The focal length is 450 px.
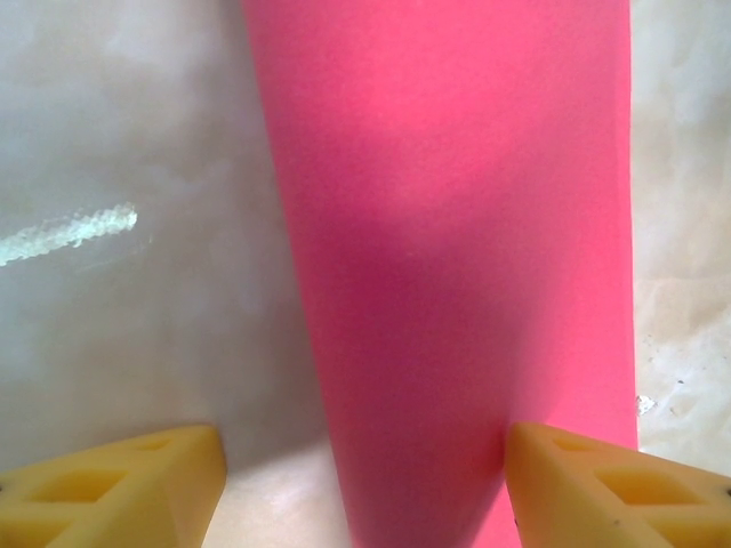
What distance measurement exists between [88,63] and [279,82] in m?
0.030

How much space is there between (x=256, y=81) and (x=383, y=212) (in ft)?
0.106

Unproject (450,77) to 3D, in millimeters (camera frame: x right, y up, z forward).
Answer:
(17, 38, 84)

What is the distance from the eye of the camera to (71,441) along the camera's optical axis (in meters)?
0.083

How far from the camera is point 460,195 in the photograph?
0.294ft

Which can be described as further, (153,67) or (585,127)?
(585,127)

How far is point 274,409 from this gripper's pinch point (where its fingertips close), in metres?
0.019

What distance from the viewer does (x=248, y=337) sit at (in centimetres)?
8.9

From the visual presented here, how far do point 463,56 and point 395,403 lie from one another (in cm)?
7.0

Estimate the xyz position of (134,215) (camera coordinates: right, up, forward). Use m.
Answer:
(-0.039, 0.011, 0.077)

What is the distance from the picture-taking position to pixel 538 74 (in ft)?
0.292

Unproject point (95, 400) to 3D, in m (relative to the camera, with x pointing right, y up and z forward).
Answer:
(-0.049, -0.023, 0.082)

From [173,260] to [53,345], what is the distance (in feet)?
0.083

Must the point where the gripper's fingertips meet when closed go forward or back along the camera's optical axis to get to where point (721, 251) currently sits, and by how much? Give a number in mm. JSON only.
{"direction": "forward", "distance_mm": 30}

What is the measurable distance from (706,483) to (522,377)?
0.040 m

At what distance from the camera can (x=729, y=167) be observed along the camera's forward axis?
0.118 metres

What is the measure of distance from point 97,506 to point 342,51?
0.257ft

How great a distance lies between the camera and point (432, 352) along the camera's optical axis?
94 mm

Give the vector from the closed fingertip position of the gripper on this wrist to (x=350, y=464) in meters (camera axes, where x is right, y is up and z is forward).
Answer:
(-0.003, -0.007, 0.005)

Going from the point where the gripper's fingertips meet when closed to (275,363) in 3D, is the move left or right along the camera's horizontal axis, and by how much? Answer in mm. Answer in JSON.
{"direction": "left", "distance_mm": 18}

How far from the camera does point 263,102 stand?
0.258 feet

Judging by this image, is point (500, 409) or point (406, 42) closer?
point (406, 42)

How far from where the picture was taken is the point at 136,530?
6.2 centimetres

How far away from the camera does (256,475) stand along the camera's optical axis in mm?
96
